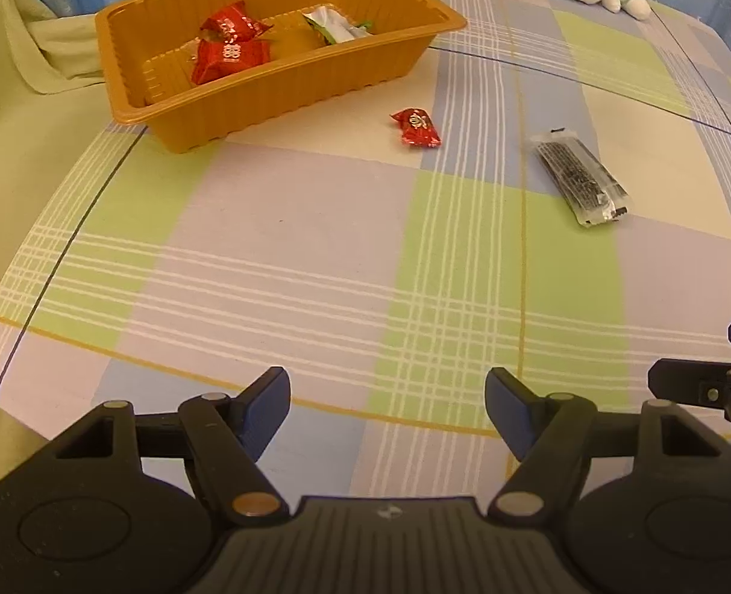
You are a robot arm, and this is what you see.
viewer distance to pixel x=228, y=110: 28 cm
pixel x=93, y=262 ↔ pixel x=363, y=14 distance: 34 cm
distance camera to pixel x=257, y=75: 25 cm
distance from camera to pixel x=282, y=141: 31 cm
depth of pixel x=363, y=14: 38 cm
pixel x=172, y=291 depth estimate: 25 cm
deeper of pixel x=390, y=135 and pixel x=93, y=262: pixel x=390, y=135
